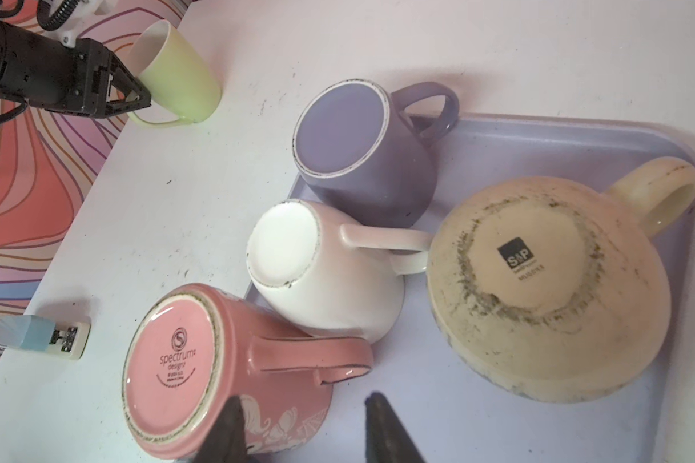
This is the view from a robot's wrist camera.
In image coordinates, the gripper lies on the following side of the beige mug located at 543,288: left.
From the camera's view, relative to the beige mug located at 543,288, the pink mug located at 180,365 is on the left.
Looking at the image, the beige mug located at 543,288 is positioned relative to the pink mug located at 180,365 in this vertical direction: up.
